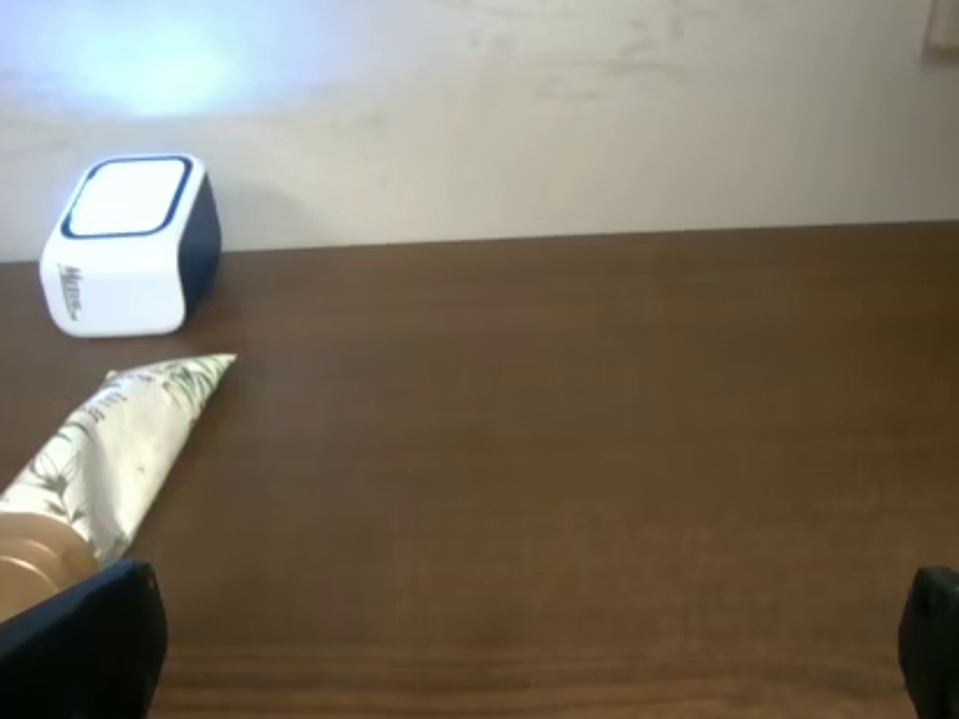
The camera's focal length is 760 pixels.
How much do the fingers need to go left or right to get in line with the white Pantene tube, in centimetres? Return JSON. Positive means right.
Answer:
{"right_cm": -18.7}
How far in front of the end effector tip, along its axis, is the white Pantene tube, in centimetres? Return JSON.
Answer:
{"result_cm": 16.6}
